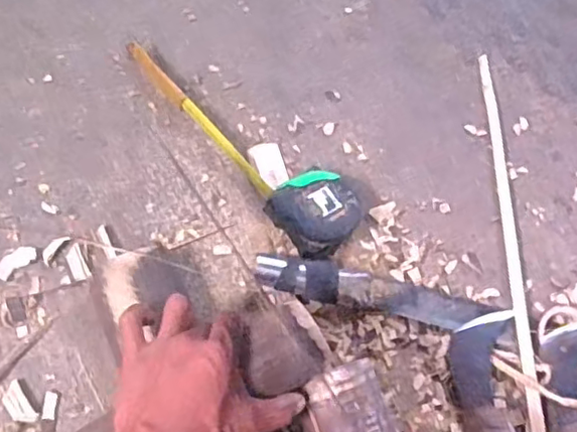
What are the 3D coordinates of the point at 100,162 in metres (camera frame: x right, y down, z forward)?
(-0.193, -0.055, 0.630)

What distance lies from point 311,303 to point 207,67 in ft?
0.925

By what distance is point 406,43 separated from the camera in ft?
2.381

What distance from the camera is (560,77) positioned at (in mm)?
724

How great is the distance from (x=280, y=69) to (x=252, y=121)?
71 millimetres

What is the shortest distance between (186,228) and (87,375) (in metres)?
0.165

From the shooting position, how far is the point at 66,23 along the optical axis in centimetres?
67.6

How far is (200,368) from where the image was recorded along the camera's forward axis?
17.81 inches

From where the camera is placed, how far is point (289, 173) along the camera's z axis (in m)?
0.649

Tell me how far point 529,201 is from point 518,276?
0.092m

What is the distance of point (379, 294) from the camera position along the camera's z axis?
60.2cm

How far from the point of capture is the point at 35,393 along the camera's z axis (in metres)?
0.553

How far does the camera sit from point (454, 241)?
647mm

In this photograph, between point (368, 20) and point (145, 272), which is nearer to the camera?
point (145, 272)

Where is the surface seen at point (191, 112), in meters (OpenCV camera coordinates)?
(-0.100, -0.107, 0.639)

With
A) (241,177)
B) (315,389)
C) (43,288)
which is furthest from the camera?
(241,177)

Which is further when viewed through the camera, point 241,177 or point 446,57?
point 446,57

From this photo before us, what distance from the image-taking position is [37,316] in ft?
1.896

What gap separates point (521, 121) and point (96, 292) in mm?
492

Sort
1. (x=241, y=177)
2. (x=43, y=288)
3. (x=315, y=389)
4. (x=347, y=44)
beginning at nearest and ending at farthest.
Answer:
(x=315, y=389)
(x=43, y=288)
(x=241, y=177)
(x=347, y=44)

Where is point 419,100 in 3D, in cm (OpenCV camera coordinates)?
(14.7, -13.1, 70.2)

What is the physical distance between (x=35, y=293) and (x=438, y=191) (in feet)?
1.372

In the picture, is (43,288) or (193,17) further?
(193,17)
